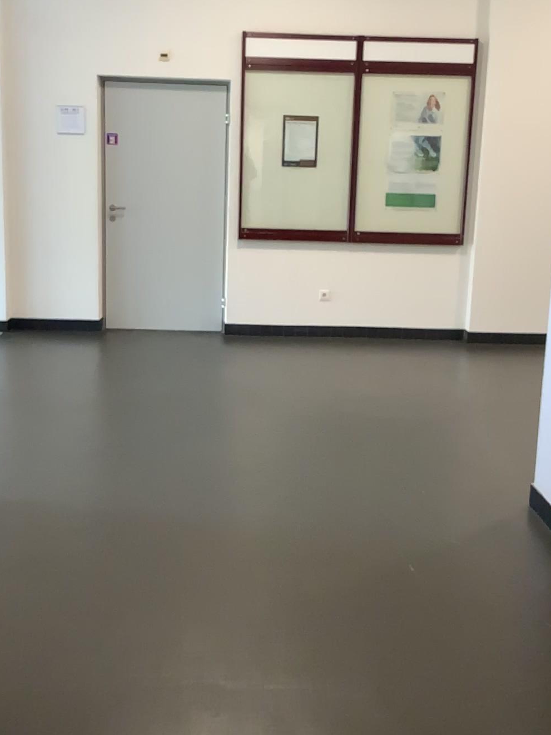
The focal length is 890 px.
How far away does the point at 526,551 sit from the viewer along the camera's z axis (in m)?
3.47

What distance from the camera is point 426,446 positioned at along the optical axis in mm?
4607

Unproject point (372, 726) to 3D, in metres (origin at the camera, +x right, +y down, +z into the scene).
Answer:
(0.25, 0.93, 2.39)

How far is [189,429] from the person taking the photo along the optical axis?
4.70 meters

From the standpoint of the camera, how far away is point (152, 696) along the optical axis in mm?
2466

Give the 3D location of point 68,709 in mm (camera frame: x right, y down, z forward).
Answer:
(-544, 896, 2402)

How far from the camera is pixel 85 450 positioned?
4.35m

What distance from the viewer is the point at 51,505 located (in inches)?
146

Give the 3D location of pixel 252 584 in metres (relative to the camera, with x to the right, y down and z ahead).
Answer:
(-0.08, 0.74, 3.12)

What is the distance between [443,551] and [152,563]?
1098mm

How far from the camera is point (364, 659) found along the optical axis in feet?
8.84

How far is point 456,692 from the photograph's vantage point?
8.37ft

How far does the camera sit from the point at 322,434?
15.5 ft

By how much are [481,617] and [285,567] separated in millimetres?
703
